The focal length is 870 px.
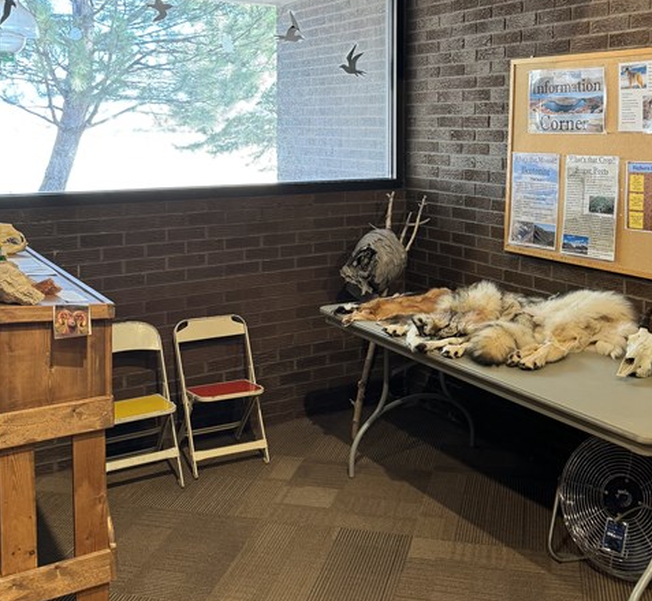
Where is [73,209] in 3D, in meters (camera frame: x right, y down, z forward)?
(-1.27, -0.46, 4.39)

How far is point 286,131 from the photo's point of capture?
5061mm

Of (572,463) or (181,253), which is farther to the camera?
(181,253)

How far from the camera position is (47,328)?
2469 millimetres

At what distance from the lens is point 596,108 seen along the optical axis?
13.1 feet

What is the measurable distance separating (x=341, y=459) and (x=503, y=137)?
76.6 inches

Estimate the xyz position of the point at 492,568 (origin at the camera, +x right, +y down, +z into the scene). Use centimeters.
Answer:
(68, 109, 357)

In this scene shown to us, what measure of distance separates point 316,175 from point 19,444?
120 inches

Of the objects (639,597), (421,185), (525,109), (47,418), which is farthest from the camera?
(421,185)

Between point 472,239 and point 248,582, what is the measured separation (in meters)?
2.37

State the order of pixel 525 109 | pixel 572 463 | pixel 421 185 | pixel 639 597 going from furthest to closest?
pixel 421 185 → pixel 525 109 → pixel 572 463 → pixel 639 597

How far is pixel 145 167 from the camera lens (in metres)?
4.62

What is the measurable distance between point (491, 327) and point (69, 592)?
1.93m

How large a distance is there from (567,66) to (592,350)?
1431 mm

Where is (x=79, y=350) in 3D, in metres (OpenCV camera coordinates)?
(-0.71, 0.14, 2.53)

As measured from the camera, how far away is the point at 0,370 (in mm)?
2435

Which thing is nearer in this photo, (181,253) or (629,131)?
(629,131)

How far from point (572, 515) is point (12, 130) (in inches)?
124

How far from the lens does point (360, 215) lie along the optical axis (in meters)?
5.32

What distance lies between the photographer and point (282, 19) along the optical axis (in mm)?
4974

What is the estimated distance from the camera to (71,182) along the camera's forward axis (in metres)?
4.41

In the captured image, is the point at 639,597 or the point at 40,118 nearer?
the point at 639,597

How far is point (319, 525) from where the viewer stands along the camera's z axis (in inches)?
156
